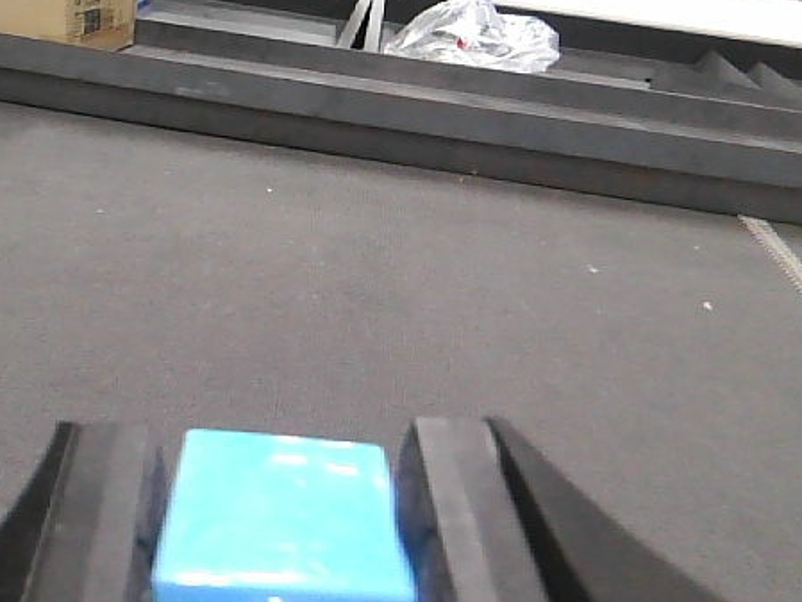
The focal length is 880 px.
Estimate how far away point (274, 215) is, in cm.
80.3
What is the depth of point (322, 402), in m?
0.575
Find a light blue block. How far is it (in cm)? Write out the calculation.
Location: (275, 533)
Opposite edges: (154, 566), (409, 566)
Size in the image = 409 − 154 = 255 px
Real size ≈ 2.7 cm
Depth = focal length × real size / size in the image = 880 × 2.7 / 255 = 9.3 cm
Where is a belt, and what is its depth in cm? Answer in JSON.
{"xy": [245, 258], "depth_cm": 72.8}
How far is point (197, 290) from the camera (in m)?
0.676
